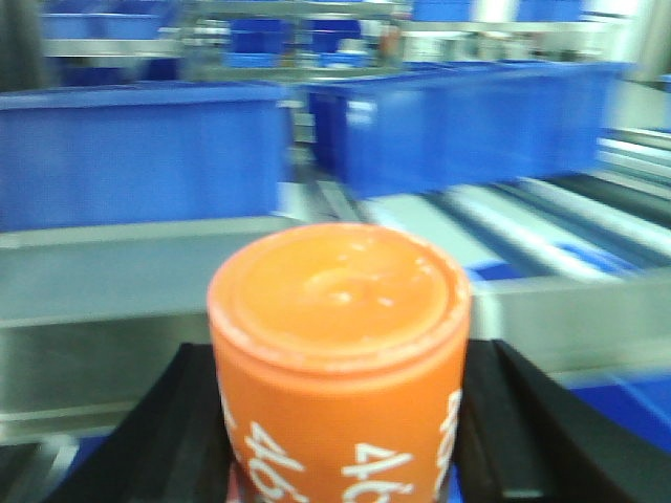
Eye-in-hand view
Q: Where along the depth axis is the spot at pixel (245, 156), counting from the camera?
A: 60.1 cm
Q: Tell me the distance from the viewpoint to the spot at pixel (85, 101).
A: 55.2 cm
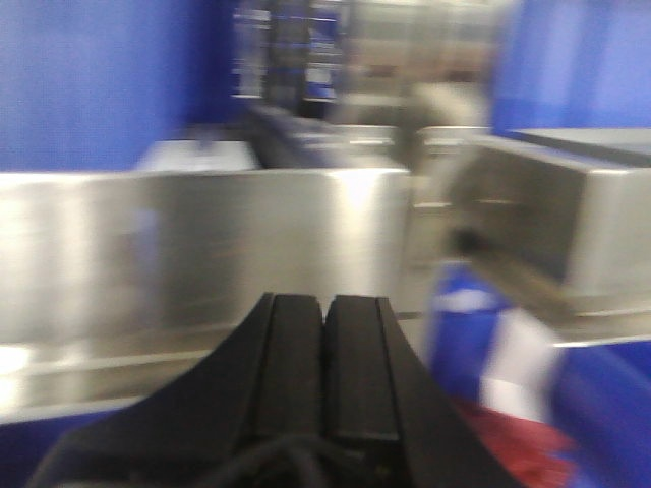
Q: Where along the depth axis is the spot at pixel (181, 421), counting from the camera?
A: 6.8 cm
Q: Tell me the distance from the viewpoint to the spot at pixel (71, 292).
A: 20.1 cm
